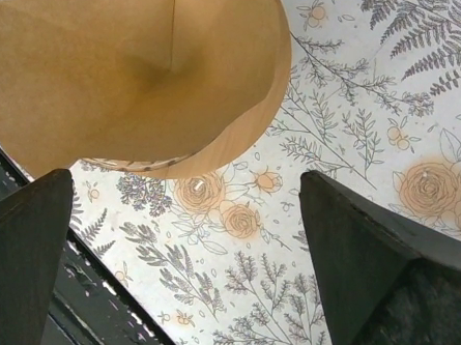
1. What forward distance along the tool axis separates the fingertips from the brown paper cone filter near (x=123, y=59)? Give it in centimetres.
Around 6.9 cm to go.
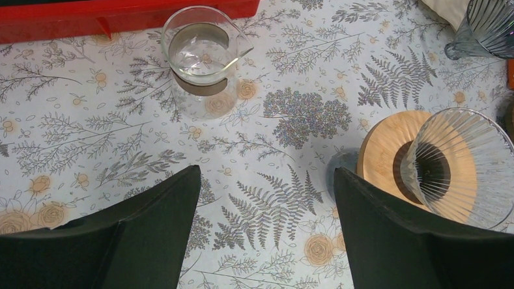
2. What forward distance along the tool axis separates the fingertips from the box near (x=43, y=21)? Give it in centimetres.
Around 20.7 cm to go.
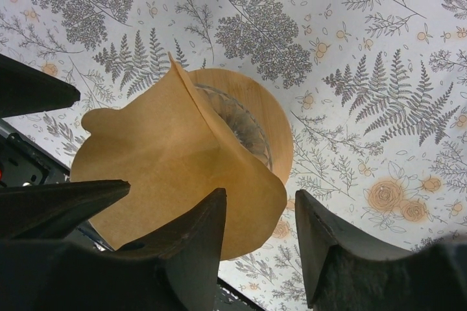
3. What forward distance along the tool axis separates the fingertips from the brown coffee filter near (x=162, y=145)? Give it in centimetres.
Around 2.6 cm to go.
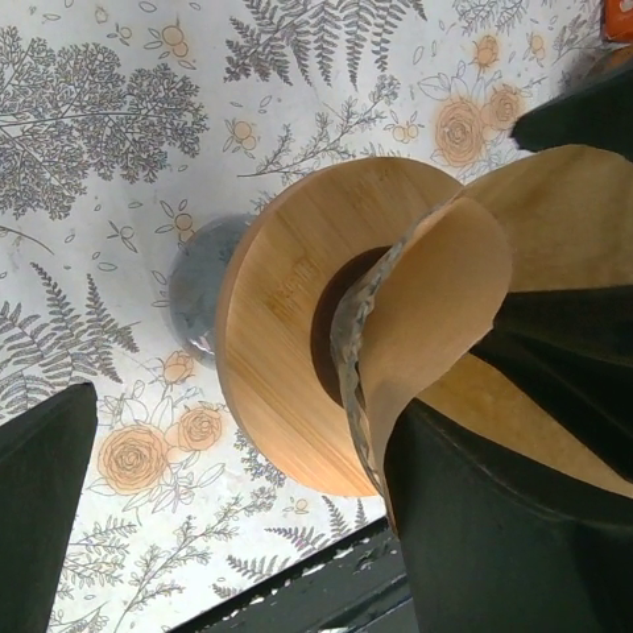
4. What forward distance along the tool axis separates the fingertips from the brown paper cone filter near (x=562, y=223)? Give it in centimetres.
Around 2.1 cm to go.
